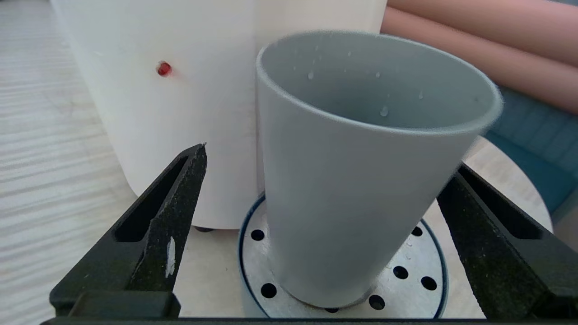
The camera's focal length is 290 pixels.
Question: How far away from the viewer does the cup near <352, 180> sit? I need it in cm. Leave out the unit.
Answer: 7.9

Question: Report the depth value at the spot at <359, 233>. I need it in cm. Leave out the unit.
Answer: 9.6

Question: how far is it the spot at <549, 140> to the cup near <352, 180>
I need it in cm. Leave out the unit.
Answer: 101.4

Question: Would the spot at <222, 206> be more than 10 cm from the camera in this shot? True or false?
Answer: true

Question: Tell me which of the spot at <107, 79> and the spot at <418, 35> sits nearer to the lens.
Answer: spot at <107, 79>

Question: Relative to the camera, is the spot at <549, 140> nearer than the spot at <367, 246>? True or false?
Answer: false

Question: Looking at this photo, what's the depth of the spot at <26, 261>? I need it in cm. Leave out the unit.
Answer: 19.7

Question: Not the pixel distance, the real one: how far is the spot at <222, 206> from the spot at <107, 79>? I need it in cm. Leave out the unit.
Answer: 9.6

